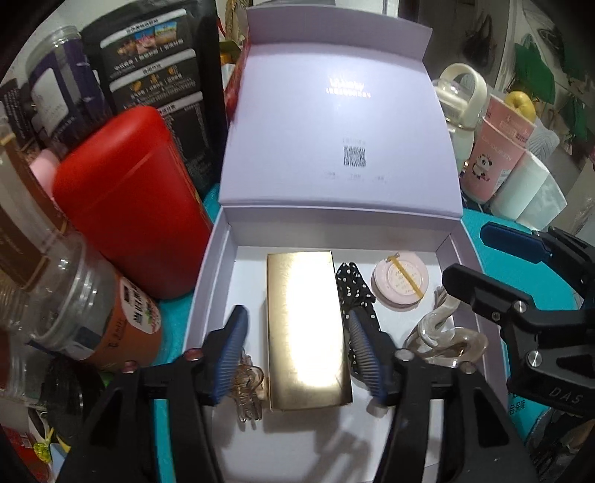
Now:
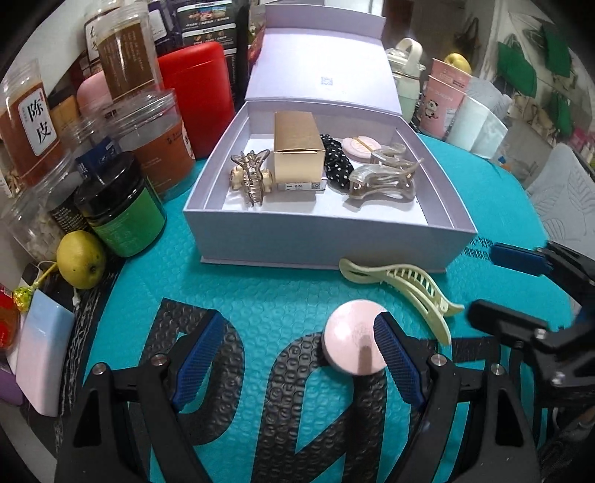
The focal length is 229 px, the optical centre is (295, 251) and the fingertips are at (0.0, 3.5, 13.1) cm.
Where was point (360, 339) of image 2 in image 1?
out of view
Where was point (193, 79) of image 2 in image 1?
[123, 202]
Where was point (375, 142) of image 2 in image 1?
[419, 263]
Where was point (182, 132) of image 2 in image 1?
[126, 310]
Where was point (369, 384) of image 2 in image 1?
out of view
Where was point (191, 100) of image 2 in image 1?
[129, 236]
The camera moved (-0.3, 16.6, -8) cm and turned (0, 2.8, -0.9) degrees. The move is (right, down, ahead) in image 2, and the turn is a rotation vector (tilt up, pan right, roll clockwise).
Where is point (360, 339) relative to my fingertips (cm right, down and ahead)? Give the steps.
In image 1: out of view, so can't triangulate
Estimated depth ≈ 13.1 cm
Right of the camera ≈ 4.0 cm
Down from the camera ≈ 5.5 cm
From the fingertips = (right, down, depth) − fingertips = (4.0, 5.5, 13.1) − (0.0, 3.5, 13.1) = (4.0, 2.0, 0.0) cm
Would closing now pinch that exact spot? no
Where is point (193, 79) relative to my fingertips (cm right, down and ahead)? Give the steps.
In image 1: (123, 202)
Lens distortion: too large to triangulate
Estimated depth ≈ 18.3 cm
Right of the camera ≈ -11.4 cm
Down from the camera ≈ -19.3 cm
From the fingertips = (right, down, depth) − fingertips = (-11.4, -19.3, 18.3) − (0.0, 3.5, 13.1) = (-11.4, -22.8, 5.2) cm
Would closing now pinch that exact spot? no
